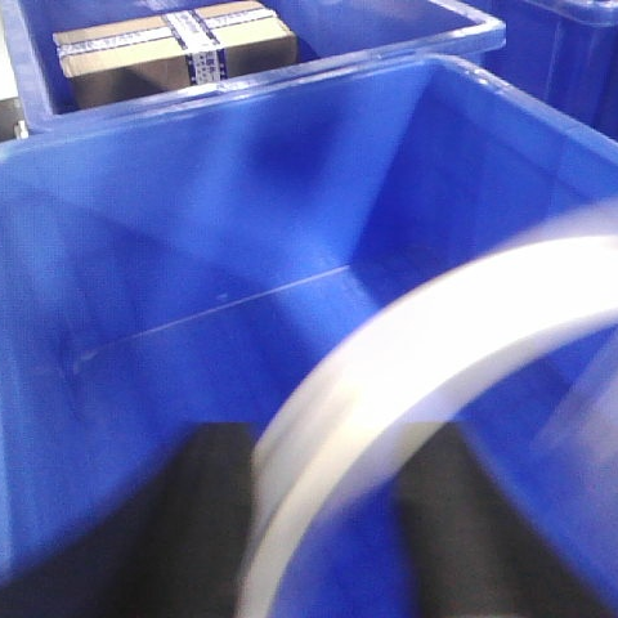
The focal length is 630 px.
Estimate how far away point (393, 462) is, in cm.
10.3
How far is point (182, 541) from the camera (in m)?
0.084
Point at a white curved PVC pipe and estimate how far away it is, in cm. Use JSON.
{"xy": [491, 316], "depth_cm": 15.8}
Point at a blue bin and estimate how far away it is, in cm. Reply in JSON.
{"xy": [153, 282], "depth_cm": 43.4}
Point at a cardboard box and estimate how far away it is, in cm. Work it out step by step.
Location: (153, 54)
Opposite edges: (64, 72), (287, 27)
Span in the image = √((287 - 64)² + (72 - 27)²) = 227 px
Physical span ≈ 24.4 cm
Depth = focal length × physical span / span in the image = 630 × 24.4 / 227 = 67.7 cm
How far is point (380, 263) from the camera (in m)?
0.499
